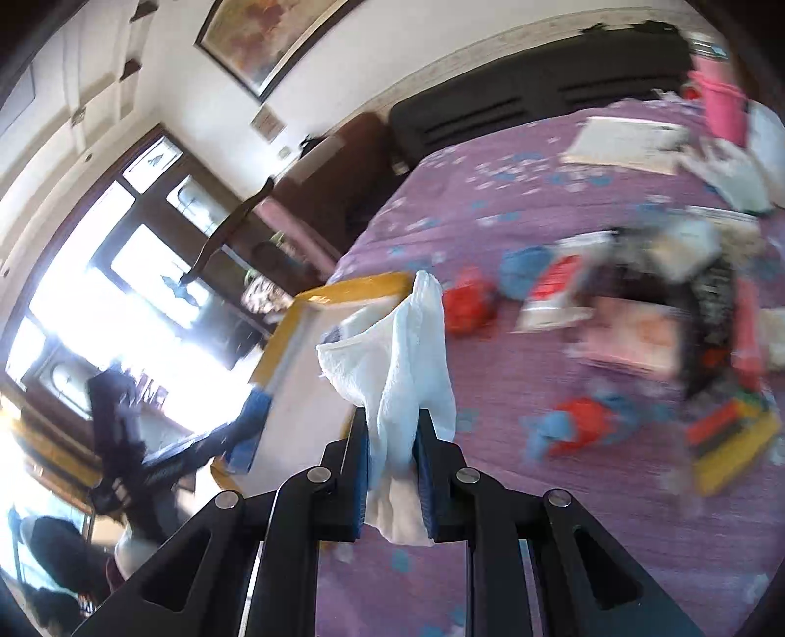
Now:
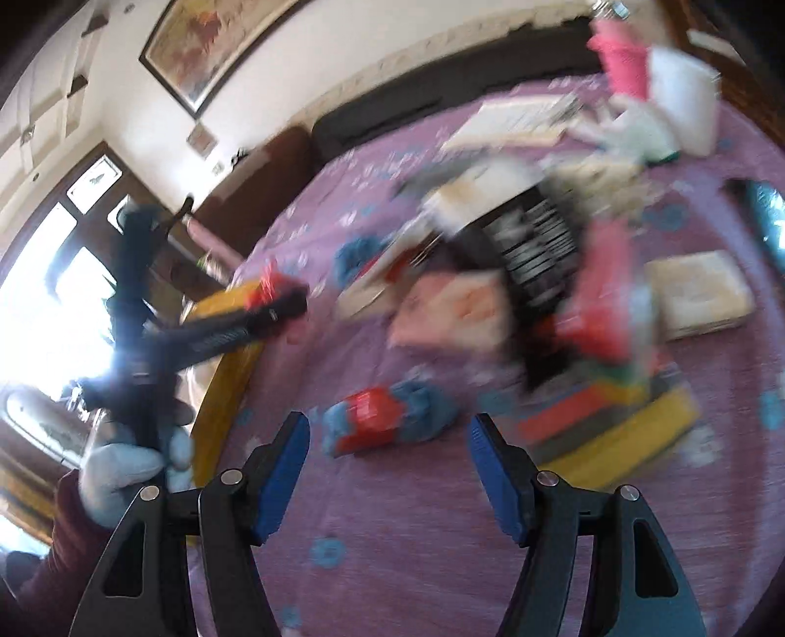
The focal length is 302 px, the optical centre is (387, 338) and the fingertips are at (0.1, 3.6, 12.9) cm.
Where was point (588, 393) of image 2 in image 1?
[729, 410]
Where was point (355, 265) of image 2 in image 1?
[528, 276]
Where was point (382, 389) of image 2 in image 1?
[594, 401]
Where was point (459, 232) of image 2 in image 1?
[674, 280]
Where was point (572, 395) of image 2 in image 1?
[719, 411]
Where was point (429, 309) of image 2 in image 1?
[615, 331]
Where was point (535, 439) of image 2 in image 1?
[694, 443]
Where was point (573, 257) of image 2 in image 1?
[730, 307]
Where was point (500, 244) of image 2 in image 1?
[697, 293]
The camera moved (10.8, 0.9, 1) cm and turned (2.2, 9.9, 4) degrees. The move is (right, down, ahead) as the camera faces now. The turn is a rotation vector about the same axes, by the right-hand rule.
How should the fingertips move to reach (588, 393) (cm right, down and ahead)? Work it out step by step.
In image 1: (729, 410)
Lens distortion: too large to triangulate
Depth by eye ≈ 12.0 cm
Right of the camera ≈ 9.6 cm
Down from the camera ≈ 2.7 cm
From the fingertips = (right, down, depth) - fingertips = (9.6, 2.7, 12.0) - (0.1, 3.6, 12.9) = (9.5, -0.9, -0.9) cm
Between the fingers? no
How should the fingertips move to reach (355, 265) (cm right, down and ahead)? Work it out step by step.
In image 1: (528, 276)
Lens distortion: too large to triangulate
Depth by eye ≈ 26.1 cm
Right of the camera = (x - centre x) × depth / focal length = (355 - 387) × 26.1 / 302 = -2.8 cm
Down from the camera = (y - centre y) × depth / focal length = (265 - 338) × 26.1 / 302 = -6.3 cm
From the fingertips = (right, down, depth) - fingertips = (-2.8, -6.3, 26.1) - (0.1, 3.6, 12.9) = (-2.9, -9.9, 13.2) cm
Between the fingers? no
